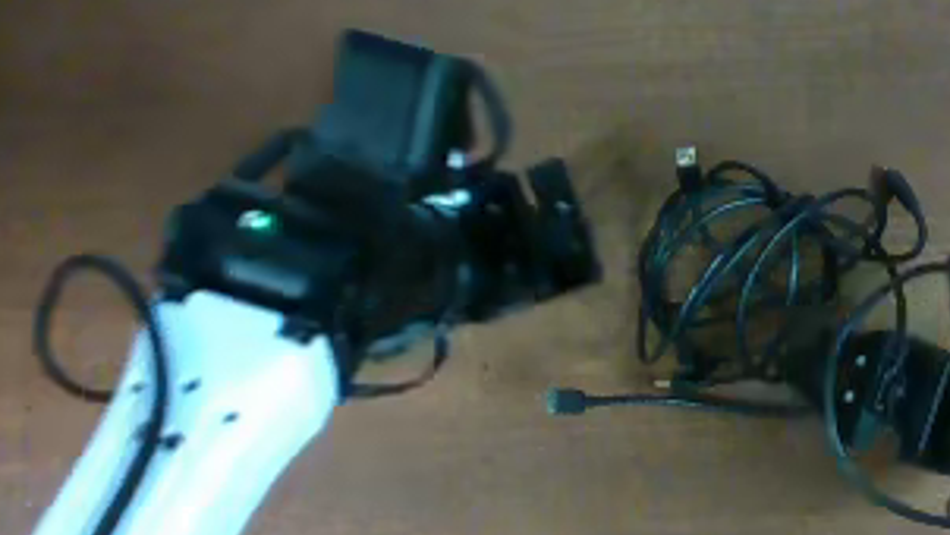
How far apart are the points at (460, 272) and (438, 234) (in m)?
0.025
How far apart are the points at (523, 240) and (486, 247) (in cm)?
1.9
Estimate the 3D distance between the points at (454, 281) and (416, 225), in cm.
3.9
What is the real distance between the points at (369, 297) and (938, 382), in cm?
35.1
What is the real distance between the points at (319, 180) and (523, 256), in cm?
13.4
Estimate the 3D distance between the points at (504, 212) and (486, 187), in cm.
1.6
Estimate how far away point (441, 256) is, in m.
0.642
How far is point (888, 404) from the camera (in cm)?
75.8
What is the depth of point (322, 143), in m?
0.578
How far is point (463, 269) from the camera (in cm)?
66.5
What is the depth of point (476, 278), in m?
0.681
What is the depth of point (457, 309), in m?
0.684
